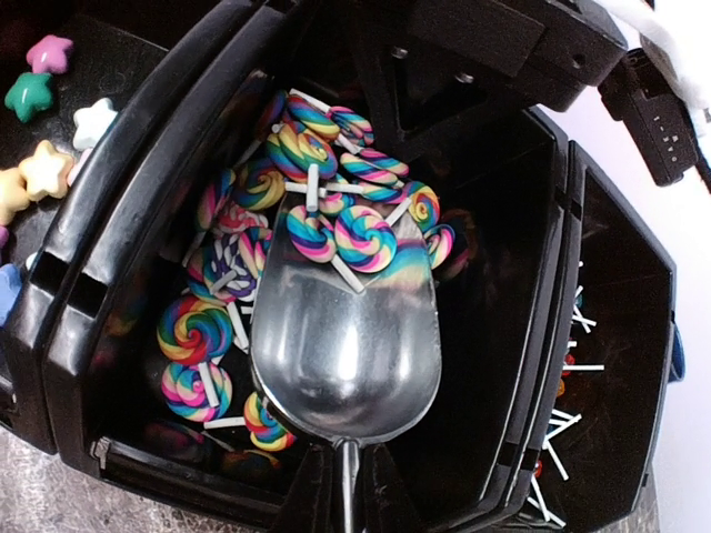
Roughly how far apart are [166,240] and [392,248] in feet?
0.253

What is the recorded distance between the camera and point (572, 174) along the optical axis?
0.126m

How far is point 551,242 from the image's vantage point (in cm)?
11.4

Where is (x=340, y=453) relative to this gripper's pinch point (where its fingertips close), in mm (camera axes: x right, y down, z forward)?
(-2, -8, -10)

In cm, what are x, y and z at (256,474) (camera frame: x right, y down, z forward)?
(-3.0, 6.9, 11.1)

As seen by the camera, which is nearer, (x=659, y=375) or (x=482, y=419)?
(x=482, y=419)

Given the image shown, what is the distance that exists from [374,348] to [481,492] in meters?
0.055

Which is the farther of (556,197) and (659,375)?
(659,375)

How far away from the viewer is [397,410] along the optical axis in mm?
100

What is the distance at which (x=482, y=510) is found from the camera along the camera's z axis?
90 mm

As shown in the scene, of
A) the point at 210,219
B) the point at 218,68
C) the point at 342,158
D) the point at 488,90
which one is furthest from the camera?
the point at 342,158

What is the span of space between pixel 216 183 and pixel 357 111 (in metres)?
0.068

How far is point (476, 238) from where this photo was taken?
15.0 cm

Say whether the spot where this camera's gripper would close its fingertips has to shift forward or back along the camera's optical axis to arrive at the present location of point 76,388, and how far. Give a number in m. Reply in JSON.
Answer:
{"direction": "back", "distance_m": 0.036}

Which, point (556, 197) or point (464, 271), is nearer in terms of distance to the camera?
point (556, 197)

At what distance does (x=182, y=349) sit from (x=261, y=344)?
0.135 ft

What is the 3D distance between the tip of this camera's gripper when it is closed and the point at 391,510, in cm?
3.3

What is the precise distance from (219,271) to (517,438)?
112 mm

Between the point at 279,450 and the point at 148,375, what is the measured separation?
0.184 feet

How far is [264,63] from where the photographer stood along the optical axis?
0.093m

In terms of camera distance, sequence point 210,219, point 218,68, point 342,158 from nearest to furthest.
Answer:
1. point 218,68
2. point 210,219
3. point 342,158

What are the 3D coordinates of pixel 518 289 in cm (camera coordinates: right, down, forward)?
(5.7, 0.7, 11.7)

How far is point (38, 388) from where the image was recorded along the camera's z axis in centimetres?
5.8

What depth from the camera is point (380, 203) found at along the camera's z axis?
0.483 feet

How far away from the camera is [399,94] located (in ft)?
0.407

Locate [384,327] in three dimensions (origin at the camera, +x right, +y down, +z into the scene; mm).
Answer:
(13, 19, 120)

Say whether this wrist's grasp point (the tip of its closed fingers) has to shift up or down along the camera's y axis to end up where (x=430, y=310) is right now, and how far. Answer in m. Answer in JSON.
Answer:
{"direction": "up", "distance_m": 0.037}
